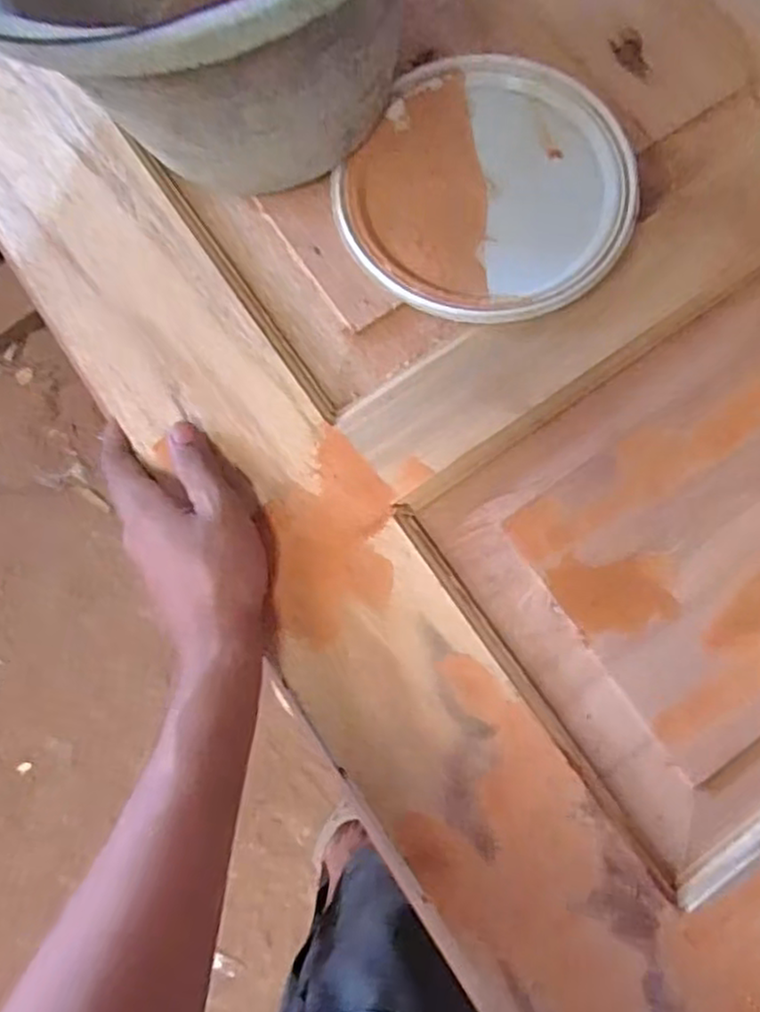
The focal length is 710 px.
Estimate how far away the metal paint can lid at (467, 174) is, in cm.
42.6
